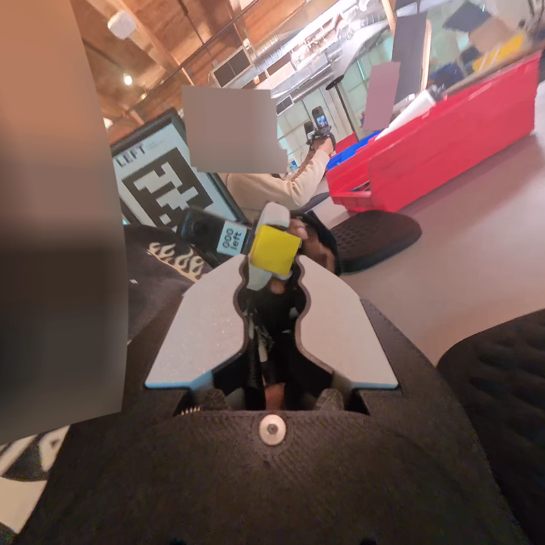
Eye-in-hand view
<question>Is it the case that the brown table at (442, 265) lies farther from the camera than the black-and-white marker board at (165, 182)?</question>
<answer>No</answer>
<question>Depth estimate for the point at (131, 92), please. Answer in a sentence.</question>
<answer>It's 3947 millimeters away.</answer>
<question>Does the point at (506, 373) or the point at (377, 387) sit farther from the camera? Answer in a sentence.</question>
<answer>The point at (506, 373) is farther.</answer>
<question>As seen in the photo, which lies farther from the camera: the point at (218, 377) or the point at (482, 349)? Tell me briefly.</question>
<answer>The point at (482, 349), I'd say.</answer>
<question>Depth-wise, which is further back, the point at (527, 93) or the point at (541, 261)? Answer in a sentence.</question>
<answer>The point at (527, 93) is the more distant one.</answer>
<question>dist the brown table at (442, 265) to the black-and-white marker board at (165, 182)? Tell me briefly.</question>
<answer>Close to 575 millimeters.</answer>
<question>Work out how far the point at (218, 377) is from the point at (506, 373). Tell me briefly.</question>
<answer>Estimated: 140 millimeters.</answer>
